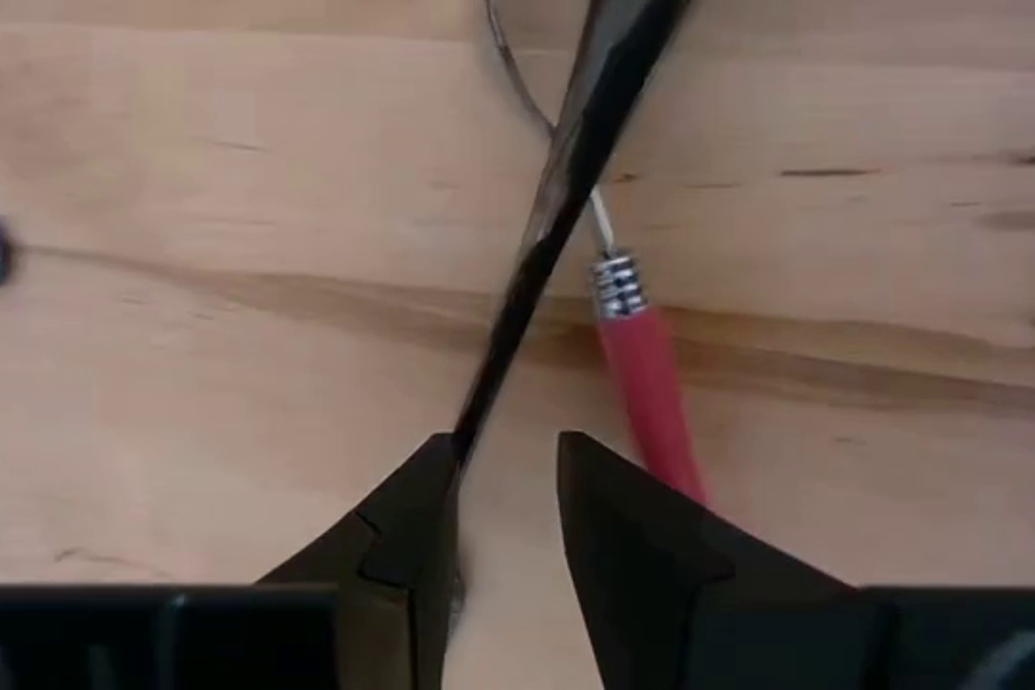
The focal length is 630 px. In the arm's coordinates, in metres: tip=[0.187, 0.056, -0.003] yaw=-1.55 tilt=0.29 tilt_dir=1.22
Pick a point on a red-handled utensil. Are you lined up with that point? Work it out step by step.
Red-handled utensil: pixel (648, 391)
Where the gripper would land: (525, 433)
Gap right in the picture: about 0.022 m
Gap up in the picture: about 0.012 m
Picture right, in the arm's axes = (cos(yaw), sin(yaw)) = (cos(-1.55), sin(-1.55)) = (0.021, -1.000)
Picture up, in the arm's axes = (-sin(yaw), cos(yaw)) = (1.000, 0.021)
Move = gap right * picture right + gap up * picture up = 0.022 * (0.021, -1.000) + 0.012 * (1.000, 0.021) = (0.012, -0.022) m
Target = tip + move = (0.187, 0.056) + (0.012, -0.022) = (0.199, 0.034) m
Length of the move = sqrt(0.012^2 + (-0.022)^2) = 0.025 m
Lined up (within 0.02 m)? 0.025 >= 0.02, so no
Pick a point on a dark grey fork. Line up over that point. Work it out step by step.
Dark grey fork: pixel (566, 156)
Where the gripper would land: (525, 433)
Gap right in the picture: about 0.006 m
Gap up in the picture: about 0.050 m
Picture right, in the arm's axes = (cos(yaw), sin(yaw)) = (cos(-1.55), sin(-1.55)) = (0.021, -1.000)
Picture up, in the arm's axes = (-sin(yaw), cos(yaw)) = (1.000, 0.021)
Move = gap right * picture right + gap up * picture up = 0.006 * (0.021, -1.000) + 0.050 * (1.000, 0.021) = (0.050, -0.005) m
Target = tip + move = (0.187, 0.056) + (0.050, -0.005) = (0.237, 0.051) m
Length of the move = sqrt(0.050^2 + (-0.005)^2) = 0.050 m
Already lined up (within 0.02 m)? 0.050 >= 0.02, so no
